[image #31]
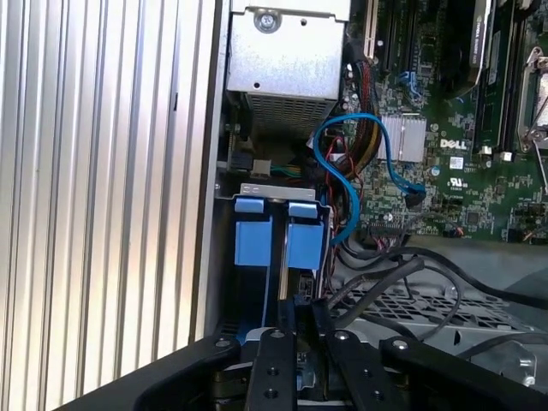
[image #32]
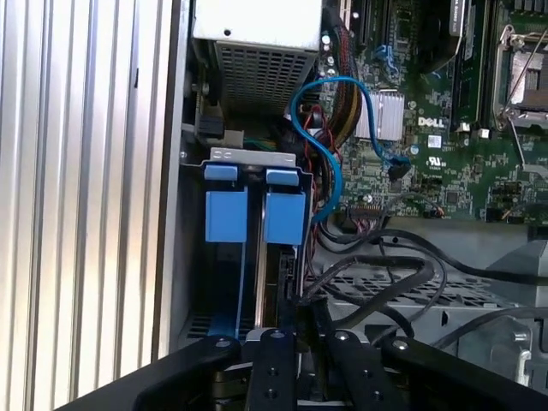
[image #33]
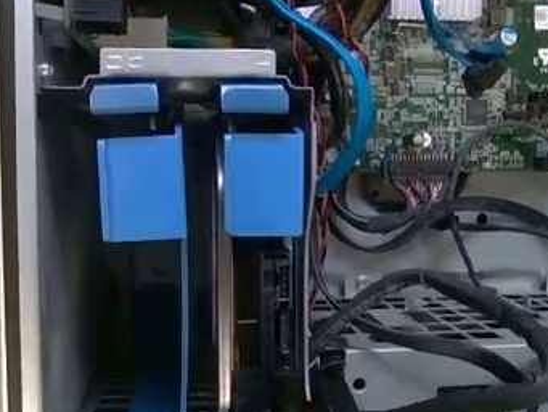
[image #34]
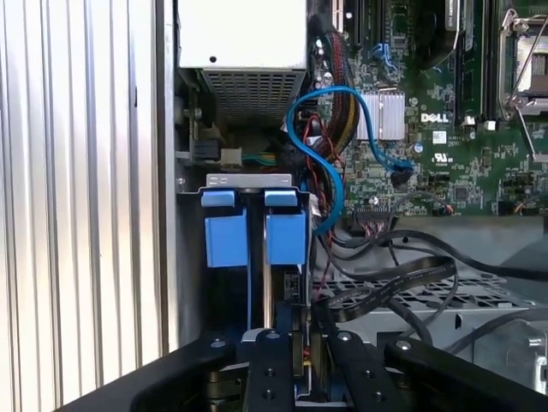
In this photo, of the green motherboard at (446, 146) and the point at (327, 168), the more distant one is the green motherboard at (446, 146).
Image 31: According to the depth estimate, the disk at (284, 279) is 207 mm from the camera.
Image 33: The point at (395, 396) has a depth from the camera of 231 mm.
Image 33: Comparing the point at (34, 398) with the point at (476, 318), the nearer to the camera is the point at (34, 398).
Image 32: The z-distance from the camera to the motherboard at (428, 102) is 322 mm.
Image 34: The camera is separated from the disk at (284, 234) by 177 mm.
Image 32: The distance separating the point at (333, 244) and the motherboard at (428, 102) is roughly 163 mm.
